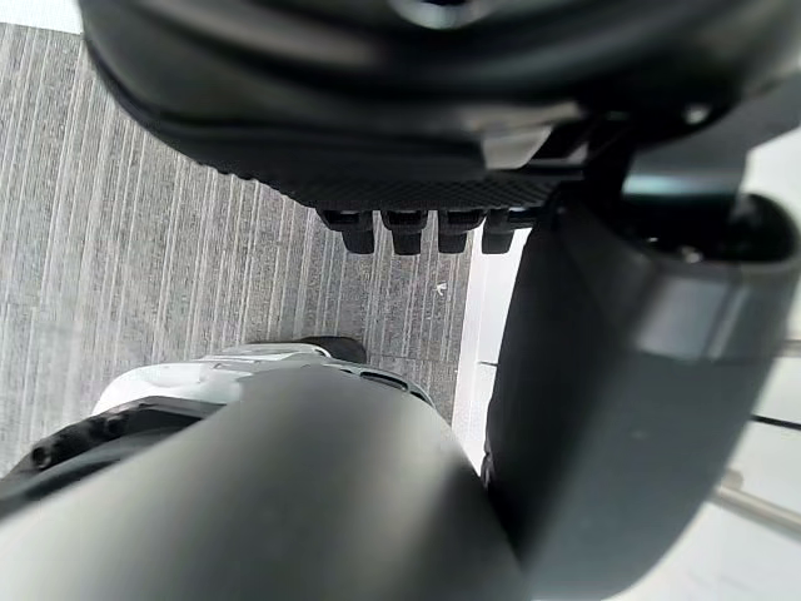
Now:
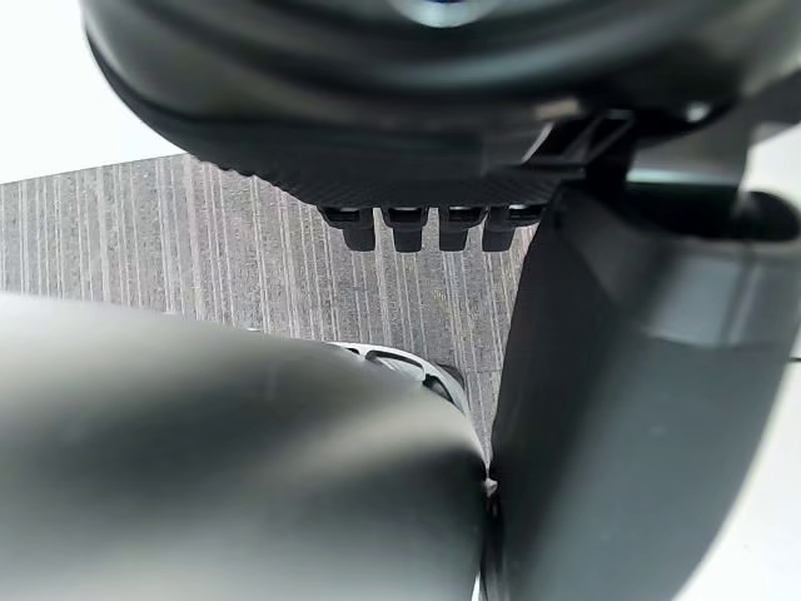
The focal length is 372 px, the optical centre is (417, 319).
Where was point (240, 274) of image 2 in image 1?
[150, 193]
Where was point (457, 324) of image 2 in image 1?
[374, 306]
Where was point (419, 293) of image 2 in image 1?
[345, 266]
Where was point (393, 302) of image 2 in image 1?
[316, 267]
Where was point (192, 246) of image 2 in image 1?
[99, 145]
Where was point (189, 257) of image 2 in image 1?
[93, 156]
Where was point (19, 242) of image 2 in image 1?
out of view
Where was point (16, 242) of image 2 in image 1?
out of view
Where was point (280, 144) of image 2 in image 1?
on the gripper
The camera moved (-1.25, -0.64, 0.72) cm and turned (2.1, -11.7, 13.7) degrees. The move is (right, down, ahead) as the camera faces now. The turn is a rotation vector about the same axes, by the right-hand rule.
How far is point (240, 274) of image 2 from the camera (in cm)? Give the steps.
Same point in image 1: (150, 193)
Lens distortion: small
With the camera's turn undone = (150, 193) rotated by (-2.1, 11.7, -13.7) degrees = (236, 271)
Shift in x = 236 - 240 = -4 px, too small to triangulate
Depth ≈ 65.5 cm
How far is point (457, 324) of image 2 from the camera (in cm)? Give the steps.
Same point in image 1: (374, 306)
Lens distortion: small
With the camera's turn undone = (374, 306) rotated by (-2.1, 11.7, -13.7) degrees = (449, 321)
Shift in x = 449 - 457 = -8 px, too small to triangulate
Depth ≈ 62.7 cm
